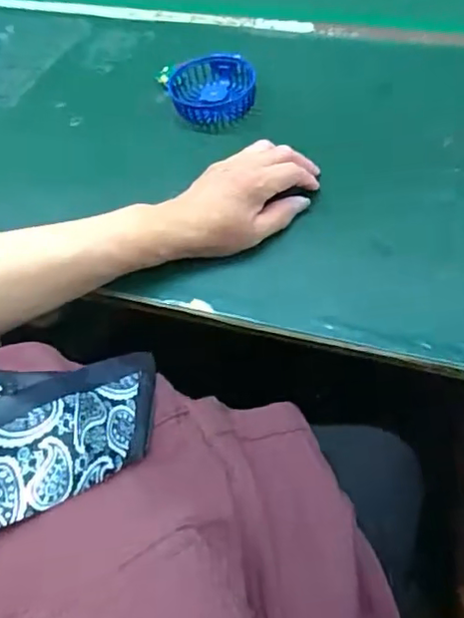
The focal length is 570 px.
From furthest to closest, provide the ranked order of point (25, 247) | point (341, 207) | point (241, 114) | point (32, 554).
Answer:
point (241, 114) → point (341, 207) → point (25, 247) → point (32, 554)

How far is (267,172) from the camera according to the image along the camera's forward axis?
44.7 cm

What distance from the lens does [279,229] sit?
0.478 metres

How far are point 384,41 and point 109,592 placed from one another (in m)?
0.602

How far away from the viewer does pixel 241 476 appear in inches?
14.16

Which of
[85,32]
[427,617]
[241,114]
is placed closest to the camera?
[241,114]

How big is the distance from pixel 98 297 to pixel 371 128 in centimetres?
29.9

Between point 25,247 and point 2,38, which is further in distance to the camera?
point 2,38

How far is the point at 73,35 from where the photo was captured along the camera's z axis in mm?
706

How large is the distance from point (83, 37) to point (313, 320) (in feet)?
1.656

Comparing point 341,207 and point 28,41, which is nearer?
point 341,207

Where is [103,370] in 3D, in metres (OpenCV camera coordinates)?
(-0.055, 0.025, 0.270)

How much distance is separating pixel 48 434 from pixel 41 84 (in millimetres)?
544

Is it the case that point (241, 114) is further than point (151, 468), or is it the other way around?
point (241, 114)

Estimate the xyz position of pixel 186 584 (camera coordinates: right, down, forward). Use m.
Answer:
(-0.014, 0.093, 0.219)

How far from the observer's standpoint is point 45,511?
0.219 meters

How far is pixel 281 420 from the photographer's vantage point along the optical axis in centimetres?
43.8

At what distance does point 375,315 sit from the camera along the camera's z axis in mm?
420

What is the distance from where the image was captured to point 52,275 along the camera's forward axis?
446mm

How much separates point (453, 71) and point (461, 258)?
248 mm

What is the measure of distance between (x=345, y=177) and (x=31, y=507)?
382 millimetres

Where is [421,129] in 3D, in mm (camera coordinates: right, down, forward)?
(184, -175, 519)

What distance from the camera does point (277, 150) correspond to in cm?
47.4
